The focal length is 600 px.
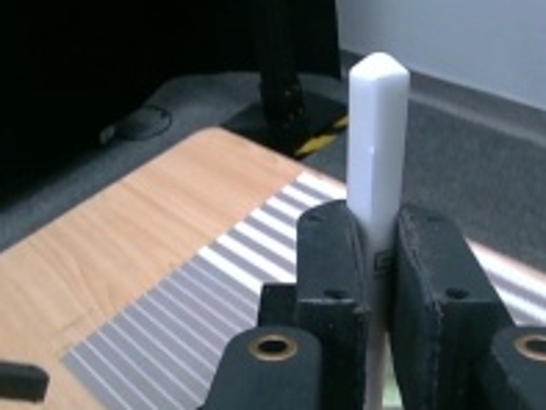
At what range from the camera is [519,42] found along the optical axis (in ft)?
4.910

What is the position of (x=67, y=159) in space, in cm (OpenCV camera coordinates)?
(-61.8, -13.8, 187.8)

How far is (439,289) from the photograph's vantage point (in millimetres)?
77

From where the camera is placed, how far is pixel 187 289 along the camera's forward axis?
541 millimetres

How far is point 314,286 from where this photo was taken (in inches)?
3.12

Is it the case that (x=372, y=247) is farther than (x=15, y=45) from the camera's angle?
No

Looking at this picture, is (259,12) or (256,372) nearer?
(256,372)

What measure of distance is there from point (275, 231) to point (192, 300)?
0.105 m

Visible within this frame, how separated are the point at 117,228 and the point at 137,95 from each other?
1.229 meters

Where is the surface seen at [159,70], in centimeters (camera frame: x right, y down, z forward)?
(-32.8, -39.2, 179.2)

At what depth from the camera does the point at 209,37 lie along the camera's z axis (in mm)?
1823

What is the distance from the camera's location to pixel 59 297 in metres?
0.566

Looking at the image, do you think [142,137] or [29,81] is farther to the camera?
[142,137]

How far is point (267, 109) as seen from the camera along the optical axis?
5.907 ft

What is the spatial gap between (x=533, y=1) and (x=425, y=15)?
0.339m

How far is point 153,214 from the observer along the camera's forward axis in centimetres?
63.4

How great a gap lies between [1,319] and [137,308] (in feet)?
0.420

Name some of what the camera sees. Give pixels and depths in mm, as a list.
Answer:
- unmarked white chopstick (375, 142): 94 mm
